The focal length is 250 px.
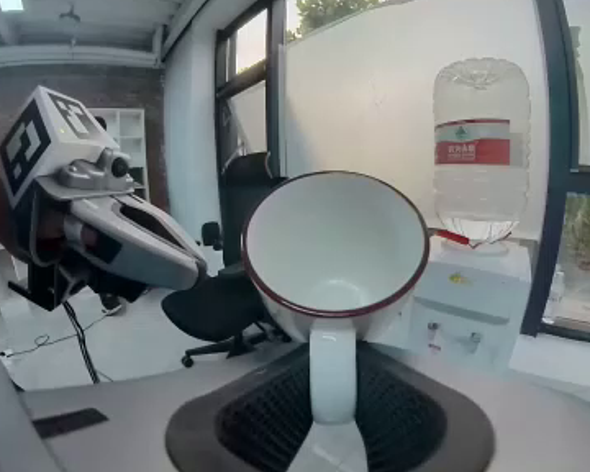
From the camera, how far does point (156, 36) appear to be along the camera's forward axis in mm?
2343

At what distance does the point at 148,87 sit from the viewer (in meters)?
2.710

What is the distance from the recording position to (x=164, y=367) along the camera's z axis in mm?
1365

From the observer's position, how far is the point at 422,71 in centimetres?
96.8

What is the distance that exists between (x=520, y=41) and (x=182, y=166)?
116.35 inches

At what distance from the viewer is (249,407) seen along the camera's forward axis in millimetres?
68

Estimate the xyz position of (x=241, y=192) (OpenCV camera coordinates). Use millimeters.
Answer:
(-316, -251, 1447)

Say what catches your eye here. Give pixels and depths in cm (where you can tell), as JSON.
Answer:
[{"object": "red label", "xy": [482, 151], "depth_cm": 41.5}, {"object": "white water dispenser", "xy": [476, 299]}, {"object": "cup", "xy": [335, 240], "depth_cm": 11.8}]

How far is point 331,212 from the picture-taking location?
0.392ft

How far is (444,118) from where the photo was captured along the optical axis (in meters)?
0.485

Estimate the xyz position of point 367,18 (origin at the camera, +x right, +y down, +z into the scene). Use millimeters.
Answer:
(372, -1261, 1088)

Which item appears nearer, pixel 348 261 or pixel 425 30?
pixel 348 261

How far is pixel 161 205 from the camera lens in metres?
3.182

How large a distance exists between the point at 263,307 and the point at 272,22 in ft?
6.551

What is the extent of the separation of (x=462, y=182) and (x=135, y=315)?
2409mm

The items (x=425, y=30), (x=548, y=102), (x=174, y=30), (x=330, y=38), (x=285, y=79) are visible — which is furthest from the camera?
(x=174, y=30)

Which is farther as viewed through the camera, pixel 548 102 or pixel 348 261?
pixel 548 102

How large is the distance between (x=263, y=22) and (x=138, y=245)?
8.058ft
